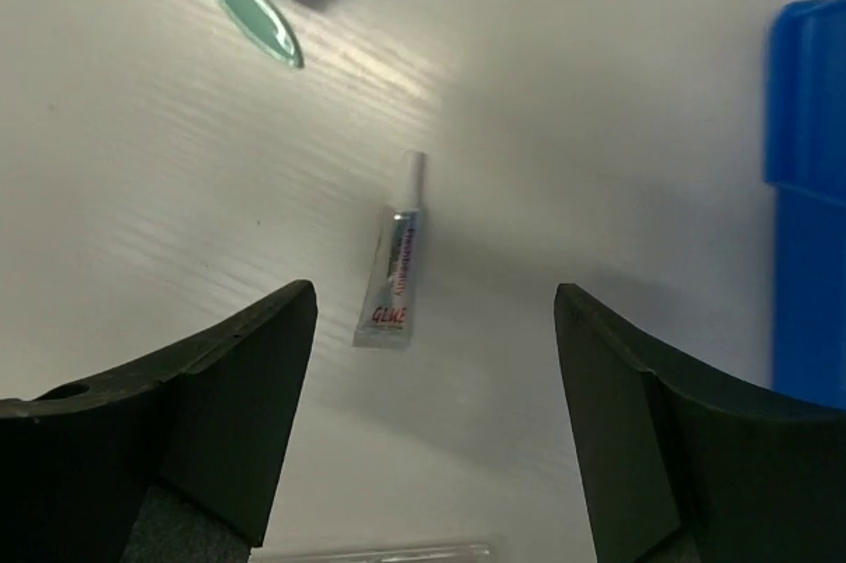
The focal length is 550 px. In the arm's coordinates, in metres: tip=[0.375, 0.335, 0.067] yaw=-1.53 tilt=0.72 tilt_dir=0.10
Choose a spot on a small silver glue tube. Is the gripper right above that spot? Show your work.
Small silver glue tube: pixel (392, 273)
Spot straight below the gripper: (445, 257)
Error right in the picture: about -0.019 m
Error up in the picture: about -0.005 m
Picture right, in the arm's axes = (cos(yaw), sin(yaw)) = (cos(-1.53), sin(-1.53)) = (0.041, -0.999)
Picture up, in the arm's axes = (-sin(yaw), cos(yaw)) = (0.999, 0.041)
Move = error right * picture right + error up * picture up = -0.019 * (0.041, -0.999) + (-0.005) * (0.999, 0.041) = (-0.006, 0.019) m
Target = tip + move = (0.375, 0.335) + (-0.006, 0.019) = (0.369, 0.354) m
Length of the move = sqrt((-0.006)^2 + 0.019^2) = 0.01992 m
Lined up (within 0.02 m)? 0.01992 < 0.02, so yes
